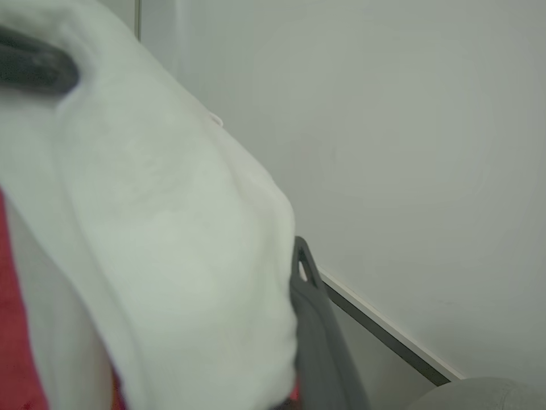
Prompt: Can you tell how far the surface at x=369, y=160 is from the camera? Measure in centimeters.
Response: It's 60.0 centimeters away.

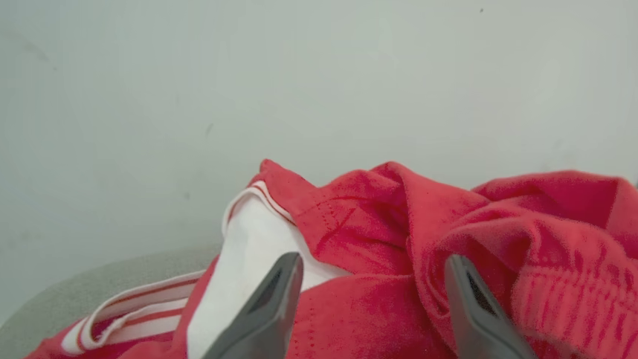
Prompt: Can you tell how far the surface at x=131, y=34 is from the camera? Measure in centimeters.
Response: It's 41.2 centimeters away.

